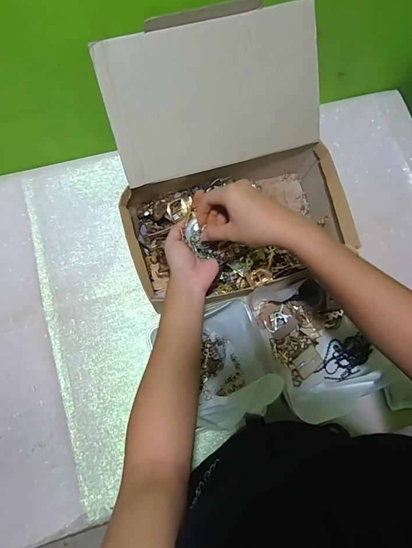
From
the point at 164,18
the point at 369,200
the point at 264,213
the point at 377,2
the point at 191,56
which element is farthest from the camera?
the point at 369,200

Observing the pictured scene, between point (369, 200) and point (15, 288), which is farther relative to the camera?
point (369, 200)

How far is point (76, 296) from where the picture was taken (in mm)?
564

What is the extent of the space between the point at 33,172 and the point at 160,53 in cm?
33.6

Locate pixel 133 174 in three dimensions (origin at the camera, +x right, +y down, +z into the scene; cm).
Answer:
(-10.9, -14.9, 49.0)

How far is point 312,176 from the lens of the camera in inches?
23.10

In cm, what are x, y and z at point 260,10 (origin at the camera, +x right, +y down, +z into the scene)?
(7.4, -35.9, 44.6)

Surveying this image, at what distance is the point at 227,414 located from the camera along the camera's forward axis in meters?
0.47

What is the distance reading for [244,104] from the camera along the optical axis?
19.91 inches

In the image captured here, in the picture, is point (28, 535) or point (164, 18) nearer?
point (164, 18)

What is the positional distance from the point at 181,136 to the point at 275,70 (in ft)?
0.55

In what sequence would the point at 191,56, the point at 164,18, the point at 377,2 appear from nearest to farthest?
the point at 164,18, the point at 191,56, the point at 377,2

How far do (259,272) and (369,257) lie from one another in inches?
9.57

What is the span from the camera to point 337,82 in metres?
0.64

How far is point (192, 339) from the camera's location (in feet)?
1.34

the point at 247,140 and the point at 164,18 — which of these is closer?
the point at 164,18

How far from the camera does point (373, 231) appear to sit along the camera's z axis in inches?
24.93

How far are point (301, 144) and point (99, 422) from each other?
21.56 inches

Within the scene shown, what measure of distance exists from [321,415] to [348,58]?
0.61m

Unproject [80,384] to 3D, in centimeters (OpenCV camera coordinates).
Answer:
(-20.0, 17.6, 52.8)

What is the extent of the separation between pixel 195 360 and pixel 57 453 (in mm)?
295

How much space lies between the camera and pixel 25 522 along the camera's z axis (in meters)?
0.48

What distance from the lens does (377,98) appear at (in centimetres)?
67.0
